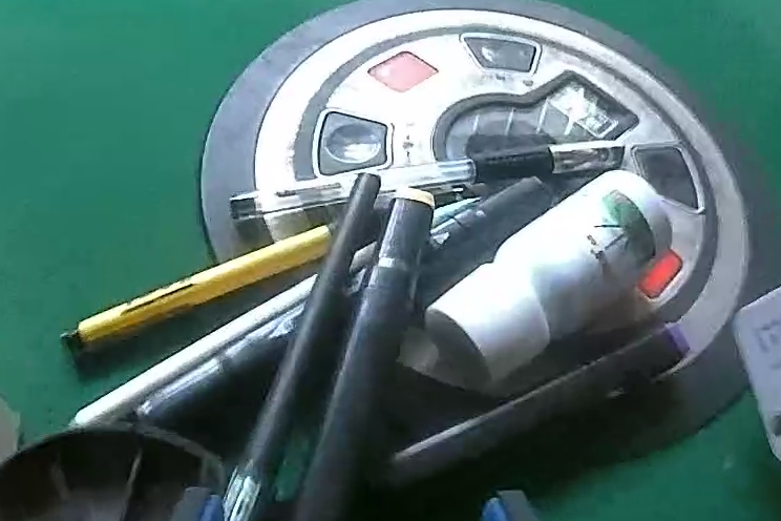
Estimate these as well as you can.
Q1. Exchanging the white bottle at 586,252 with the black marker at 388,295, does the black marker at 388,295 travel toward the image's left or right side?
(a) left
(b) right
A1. (b) right

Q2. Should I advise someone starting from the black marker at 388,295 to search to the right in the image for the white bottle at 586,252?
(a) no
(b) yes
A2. (b) yes

